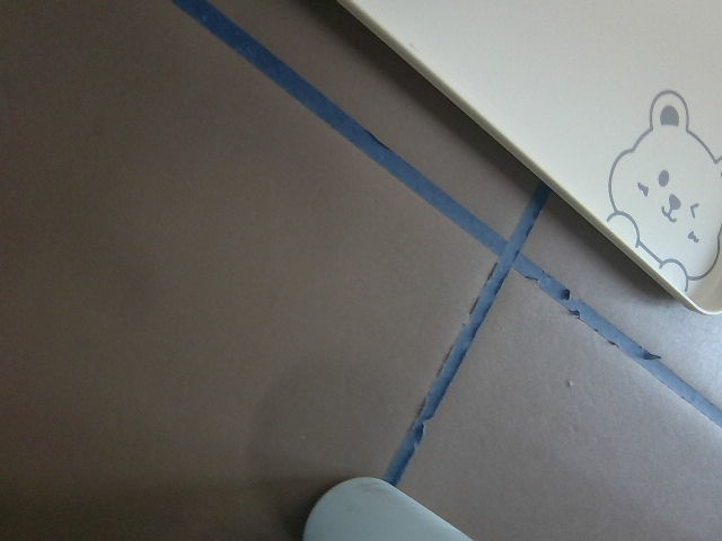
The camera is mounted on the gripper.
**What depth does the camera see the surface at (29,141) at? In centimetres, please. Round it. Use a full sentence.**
Seen from the camera, the surface at (29,141) lies at a depth of 20 centimetres.

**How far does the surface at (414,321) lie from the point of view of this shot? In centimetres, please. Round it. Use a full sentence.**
In camera coordinates, the surface at (414,321) has a depth of 27 centimetres.

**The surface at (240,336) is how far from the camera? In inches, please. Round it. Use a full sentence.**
The camera sees the surface at (240,336) at a depth of 9 inches.

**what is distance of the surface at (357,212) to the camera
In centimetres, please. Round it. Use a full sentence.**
In this image, the depth of the surface at (357,212) is roughly 26 centimetres.

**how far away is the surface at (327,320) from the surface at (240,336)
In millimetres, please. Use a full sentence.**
Going straight from the surface at (240,336) to the surface at (327,320) covers 42 millimetres.

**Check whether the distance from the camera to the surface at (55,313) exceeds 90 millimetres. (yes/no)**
Yes.

